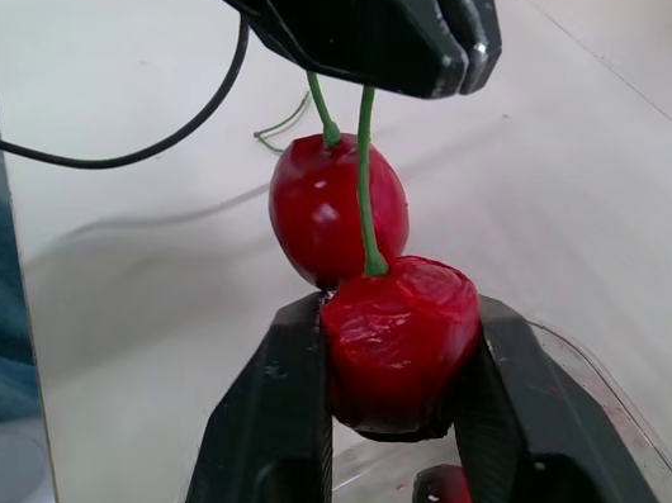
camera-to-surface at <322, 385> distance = 6 centimeters
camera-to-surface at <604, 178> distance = 27 centimeters
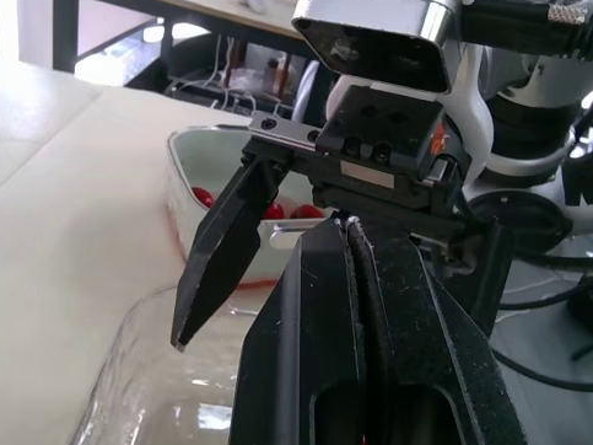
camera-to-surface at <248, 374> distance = 6 centimeters
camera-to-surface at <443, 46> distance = 11 centimeters
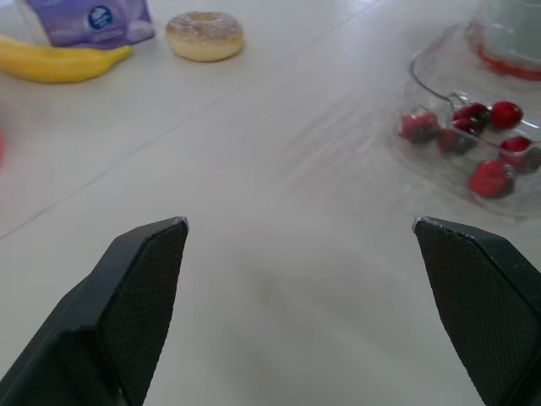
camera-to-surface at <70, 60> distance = 36 centimeters
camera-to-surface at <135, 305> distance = 7 centimeters
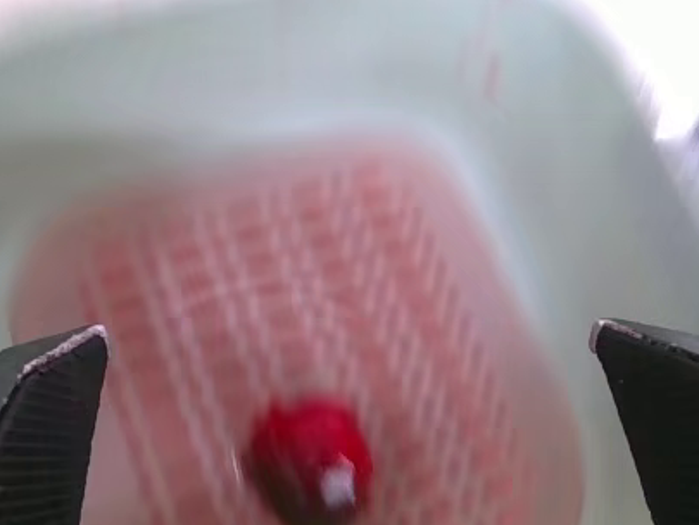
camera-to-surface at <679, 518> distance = 8 centimeters
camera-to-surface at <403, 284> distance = 19 centimeters
